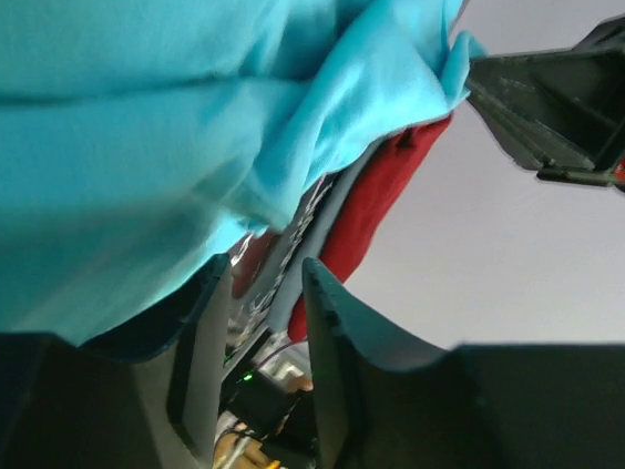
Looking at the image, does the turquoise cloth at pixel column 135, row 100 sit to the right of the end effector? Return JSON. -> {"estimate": false}
